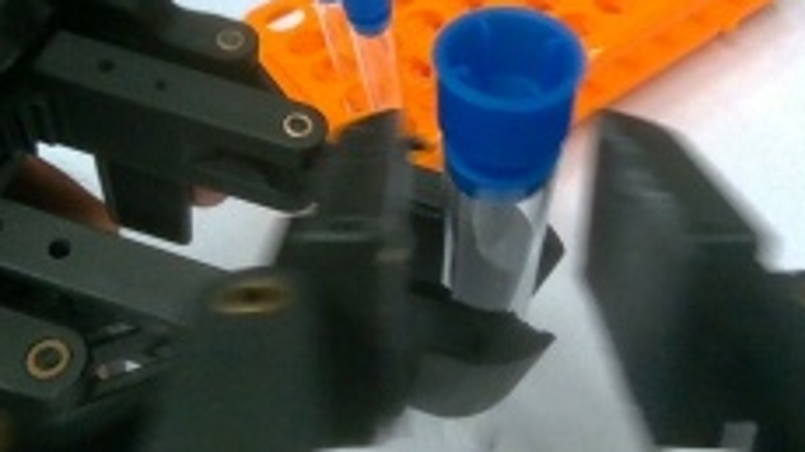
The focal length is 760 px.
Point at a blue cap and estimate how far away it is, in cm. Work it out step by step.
Position in the image: (509, 54)
Endpoints: (509, 8), (509, 194)
Size in pixels = 194 − 8 = 186 px
Real size ≈ 1.8 cm
Depth = focal length × real size ÷ size in pixels = 760 × 1.8 ÷ 186 = 7.4 cm
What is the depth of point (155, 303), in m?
0.082
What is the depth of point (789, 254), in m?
0.281
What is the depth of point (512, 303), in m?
0.101
